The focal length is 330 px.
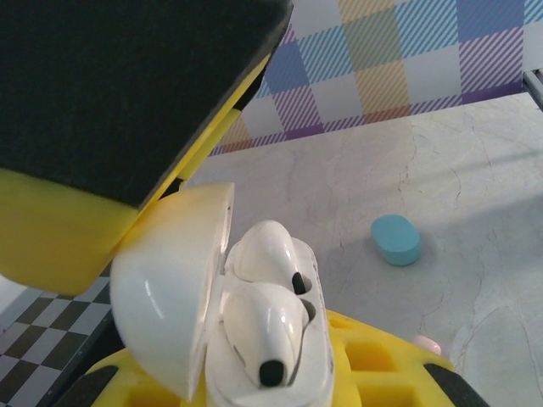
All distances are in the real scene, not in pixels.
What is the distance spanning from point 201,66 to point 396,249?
1.046ft

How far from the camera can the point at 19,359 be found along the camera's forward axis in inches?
14.60

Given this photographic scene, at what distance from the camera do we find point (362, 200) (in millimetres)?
438

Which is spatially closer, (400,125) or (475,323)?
(475,323)

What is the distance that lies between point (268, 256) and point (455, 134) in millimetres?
506

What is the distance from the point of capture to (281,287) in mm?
65

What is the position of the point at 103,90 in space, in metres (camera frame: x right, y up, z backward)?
(-0.020, 0.014, -0.040)

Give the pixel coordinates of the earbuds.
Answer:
(270,318)

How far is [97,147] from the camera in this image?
4.1cm

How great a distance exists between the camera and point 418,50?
57.2 cm

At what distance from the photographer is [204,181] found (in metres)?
0.668

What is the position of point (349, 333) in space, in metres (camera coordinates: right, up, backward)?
(0.018, -0.028, -0.071)

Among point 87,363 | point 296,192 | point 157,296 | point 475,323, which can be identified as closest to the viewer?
point 157,296

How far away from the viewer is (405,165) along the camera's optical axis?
1.523 feet

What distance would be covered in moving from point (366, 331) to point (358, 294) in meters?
0.269

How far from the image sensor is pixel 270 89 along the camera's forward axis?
70.4 cm

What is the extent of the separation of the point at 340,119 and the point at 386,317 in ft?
1.604

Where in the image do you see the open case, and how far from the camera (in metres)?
(160, 292), 0.049 metres

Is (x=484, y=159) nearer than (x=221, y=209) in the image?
No
